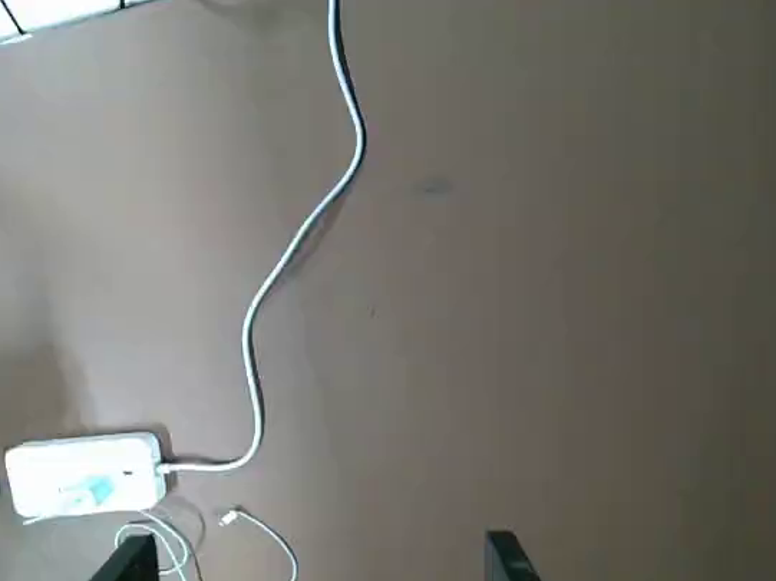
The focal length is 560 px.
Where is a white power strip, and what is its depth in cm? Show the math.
Pixel: (76, 476)
Endpoints: (9, 482), (159, 469)
Size in pixels = √((159 - 9)² + (482 - 469)²) = 151 px
True size ≈ 18.9 cm
Depth = focal length × true size / size in pixels = 560 × 18.9 / 151 = 70.1 cm
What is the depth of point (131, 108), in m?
0.622
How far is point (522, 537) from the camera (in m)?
0.664
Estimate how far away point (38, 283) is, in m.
0.659
